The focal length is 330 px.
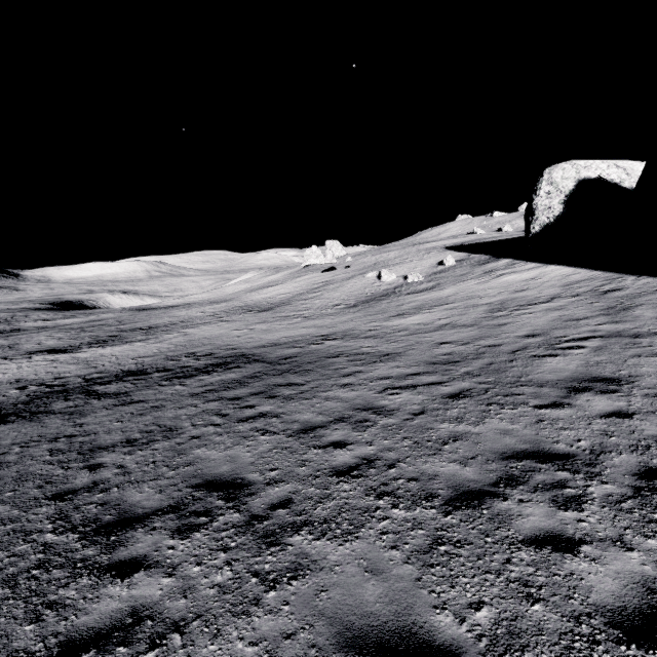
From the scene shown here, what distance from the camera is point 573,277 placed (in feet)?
65.1

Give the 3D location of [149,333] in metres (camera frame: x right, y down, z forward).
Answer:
(-19.15, 0.49, 35.12)

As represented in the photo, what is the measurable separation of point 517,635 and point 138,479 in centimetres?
701

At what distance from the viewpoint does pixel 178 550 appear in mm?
4875

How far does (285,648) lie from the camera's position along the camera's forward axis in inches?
133

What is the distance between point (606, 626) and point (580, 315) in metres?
13.7

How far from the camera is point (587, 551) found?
399 centimetres

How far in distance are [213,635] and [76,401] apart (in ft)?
45.4

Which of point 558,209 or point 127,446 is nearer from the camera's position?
point 127,446

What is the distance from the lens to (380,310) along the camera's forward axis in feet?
80.5

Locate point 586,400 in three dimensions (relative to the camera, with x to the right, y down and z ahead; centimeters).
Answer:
(589, 165, 749)

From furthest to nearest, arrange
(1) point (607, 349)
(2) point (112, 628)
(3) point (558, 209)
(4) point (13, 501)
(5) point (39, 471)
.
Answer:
(3) point (558, 209) → (1) point (607, 349) → (5) point (39, 471) → (4) point (13, 501) → (2) point (112, 628)

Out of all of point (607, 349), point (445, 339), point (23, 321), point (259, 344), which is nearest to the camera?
point (607, 349)

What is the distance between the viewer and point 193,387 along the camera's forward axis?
1357cm

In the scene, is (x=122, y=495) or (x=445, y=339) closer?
(x=122, y=495)

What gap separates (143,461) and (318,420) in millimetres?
4291

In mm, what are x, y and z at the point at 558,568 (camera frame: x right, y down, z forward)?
(2691, 2799, 3836)

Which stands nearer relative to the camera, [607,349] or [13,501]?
[13,501]

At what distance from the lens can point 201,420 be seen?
32.2 ft

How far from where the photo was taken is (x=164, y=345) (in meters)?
26.5

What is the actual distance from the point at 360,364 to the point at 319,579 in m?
9.17

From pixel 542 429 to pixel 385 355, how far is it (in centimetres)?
740

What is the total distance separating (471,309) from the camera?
18.7 metres
